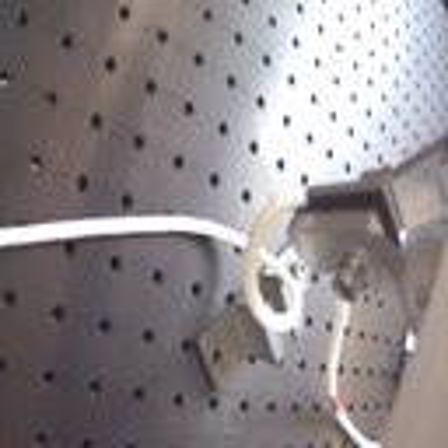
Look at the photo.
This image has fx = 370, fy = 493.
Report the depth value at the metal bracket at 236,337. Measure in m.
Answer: 0.216 m
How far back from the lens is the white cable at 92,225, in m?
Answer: 0.163 m
